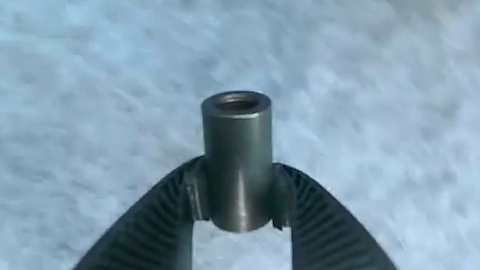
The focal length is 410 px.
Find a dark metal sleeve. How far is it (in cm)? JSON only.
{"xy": [237, 118], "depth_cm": 10.4}
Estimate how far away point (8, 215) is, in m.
0.140
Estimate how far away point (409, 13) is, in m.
0.128
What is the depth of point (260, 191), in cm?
11.3
